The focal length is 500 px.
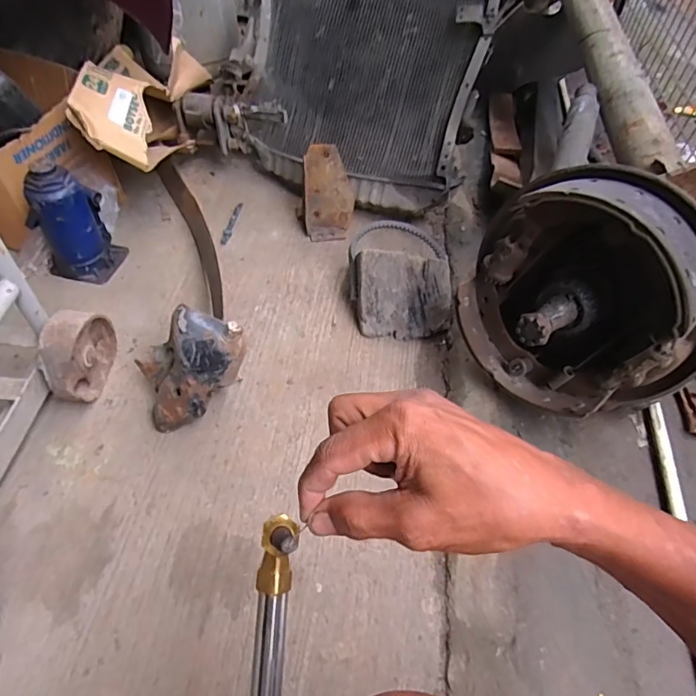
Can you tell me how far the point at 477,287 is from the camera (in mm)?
810

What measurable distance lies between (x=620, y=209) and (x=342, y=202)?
25.83 inches

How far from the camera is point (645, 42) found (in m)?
1.60

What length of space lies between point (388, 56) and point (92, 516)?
43.59 inches

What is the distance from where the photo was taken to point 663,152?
80.5 cm

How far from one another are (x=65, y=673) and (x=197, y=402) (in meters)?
0.36

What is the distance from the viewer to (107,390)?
0.83 meters

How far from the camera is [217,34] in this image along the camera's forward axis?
139.5cm

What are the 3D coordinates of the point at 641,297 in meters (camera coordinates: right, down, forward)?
(0.381, -0.066, 0.643)

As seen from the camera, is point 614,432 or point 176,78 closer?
point 614,432

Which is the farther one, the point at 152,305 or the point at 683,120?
the point at 683,120

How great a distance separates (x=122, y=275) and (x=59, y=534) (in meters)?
0.53

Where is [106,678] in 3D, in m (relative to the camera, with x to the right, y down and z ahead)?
(-0.283, 0.388, 0.581)

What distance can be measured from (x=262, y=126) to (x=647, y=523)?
1.18m

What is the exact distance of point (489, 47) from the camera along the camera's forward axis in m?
1.14

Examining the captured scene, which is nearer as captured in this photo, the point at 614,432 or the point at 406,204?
the point at 614,432

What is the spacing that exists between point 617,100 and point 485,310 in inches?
19.34

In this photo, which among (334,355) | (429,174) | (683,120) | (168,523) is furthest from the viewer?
(683,120)

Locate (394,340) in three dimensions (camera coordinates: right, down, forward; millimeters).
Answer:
(88, -15, 935)

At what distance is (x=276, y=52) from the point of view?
114.8cm

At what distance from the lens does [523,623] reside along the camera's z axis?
60.5cm

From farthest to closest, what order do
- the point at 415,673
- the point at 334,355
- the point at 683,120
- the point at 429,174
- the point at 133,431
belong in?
the point at 683,120 → the point at 429,174 → the point at 334,355 → the point at 133,431 → the point at 415,673

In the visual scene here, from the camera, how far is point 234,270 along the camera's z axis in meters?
1.05
